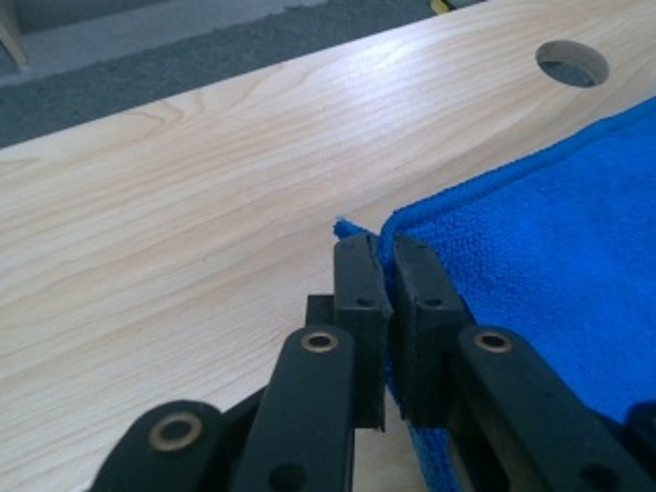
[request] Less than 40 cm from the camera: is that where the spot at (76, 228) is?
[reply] yes
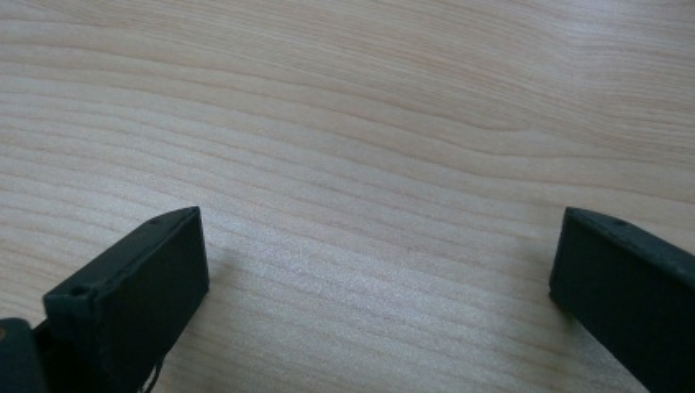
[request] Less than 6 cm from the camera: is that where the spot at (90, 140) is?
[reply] no
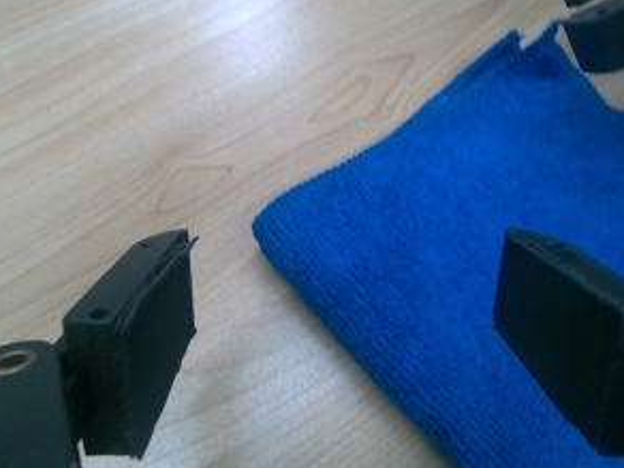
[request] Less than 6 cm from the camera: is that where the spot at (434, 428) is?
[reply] no
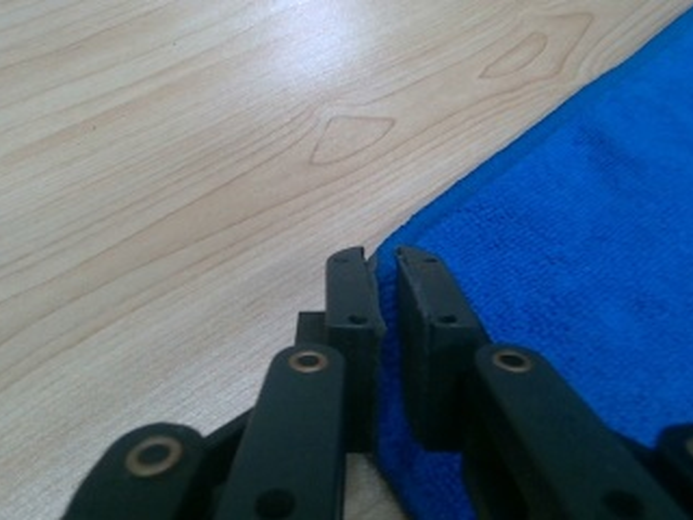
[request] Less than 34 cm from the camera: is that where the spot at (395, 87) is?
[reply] yes
